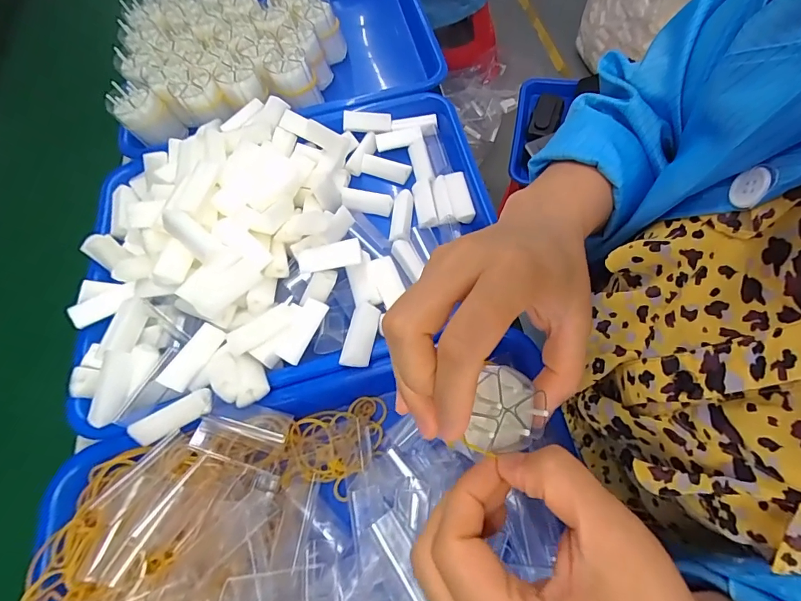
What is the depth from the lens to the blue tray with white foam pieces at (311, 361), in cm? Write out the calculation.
Edges: (76, 332), (491, 216)
Actual size across the line of sight ≈ 35.4 cm
Size in the image = sqrt((491 - 76)^2 + (332 - 216)^2) = 431 px
Focal length ≈ 440 px
Depth = focal length * actual size / size in the image = 440 * 35.4 / 431 = 36.1 cm
